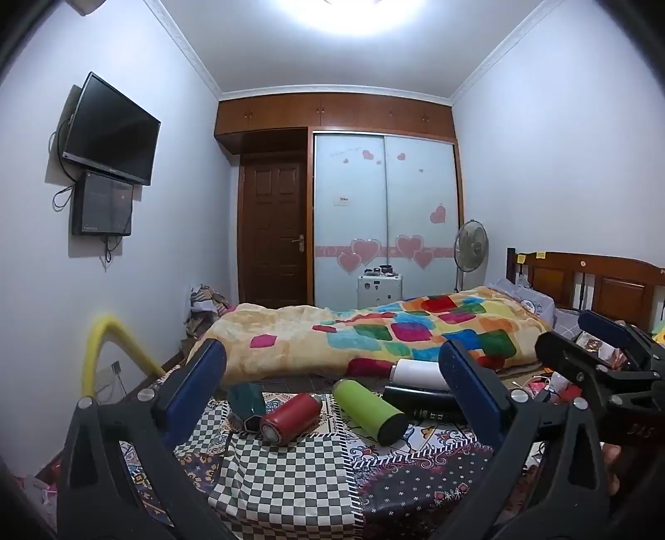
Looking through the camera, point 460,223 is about two hundred thirty-seven centimetres away.
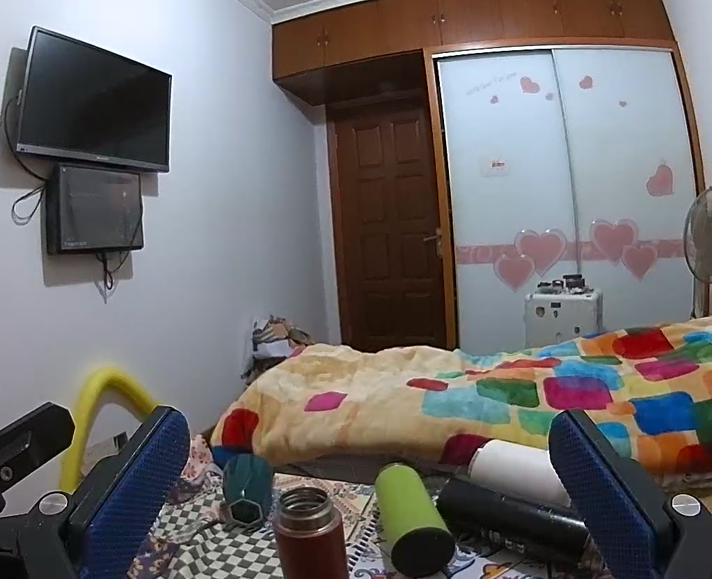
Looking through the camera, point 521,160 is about two hundred seventeen centimetres away.
